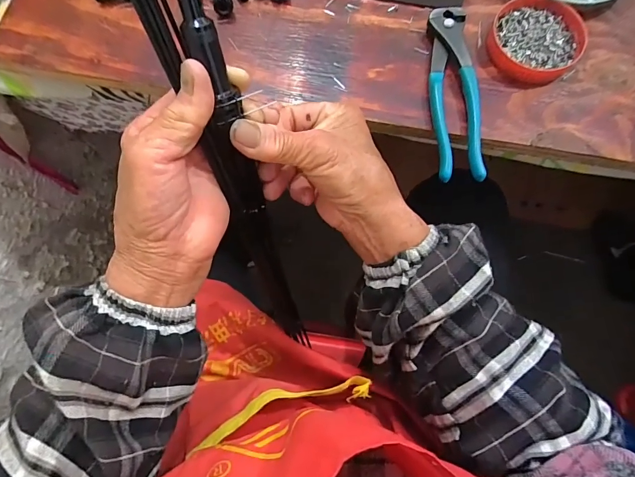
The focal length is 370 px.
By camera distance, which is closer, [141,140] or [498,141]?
[141,140]

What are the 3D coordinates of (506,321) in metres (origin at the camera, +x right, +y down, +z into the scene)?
(0.127, 0.055, 0.249)

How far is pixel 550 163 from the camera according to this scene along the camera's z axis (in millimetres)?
375

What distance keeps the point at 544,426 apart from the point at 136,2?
32.5 cm

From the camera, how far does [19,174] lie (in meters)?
0.681

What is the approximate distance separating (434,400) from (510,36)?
1.077 ft

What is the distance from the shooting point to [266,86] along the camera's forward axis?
0.339 m

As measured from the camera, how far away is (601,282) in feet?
3.307

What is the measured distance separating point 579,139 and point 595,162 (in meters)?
0.032

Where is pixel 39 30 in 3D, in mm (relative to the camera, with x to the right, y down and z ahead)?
(-270, -202, 362)

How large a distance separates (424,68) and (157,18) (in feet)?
0.786

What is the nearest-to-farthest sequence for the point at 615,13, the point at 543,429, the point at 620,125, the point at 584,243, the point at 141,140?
1. the point at 141,140
2. the point at 543,429
3. the point at 620,125
4. the point at 615,13
5. the point at 584,243

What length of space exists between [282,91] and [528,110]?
0.727ft

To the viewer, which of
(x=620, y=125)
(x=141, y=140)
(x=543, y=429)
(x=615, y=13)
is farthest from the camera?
(x=615, y=13)

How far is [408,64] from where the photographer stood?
1.129 feet

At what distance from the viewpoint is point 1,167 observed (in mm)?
647

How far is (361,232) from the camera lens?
0.259 metres

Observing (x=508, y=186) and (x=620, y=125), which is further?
(x=508, y=186)

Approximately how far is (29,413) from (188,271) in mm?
111

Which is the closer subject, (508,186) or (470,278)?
(470,278)

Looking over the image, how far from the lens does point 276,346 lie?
40.0 cm

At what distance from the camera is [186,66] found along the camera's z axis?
19.3 cm

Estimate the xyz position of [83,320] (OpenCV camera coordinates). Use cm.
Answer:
(-13.0, 4.5, 20.8)
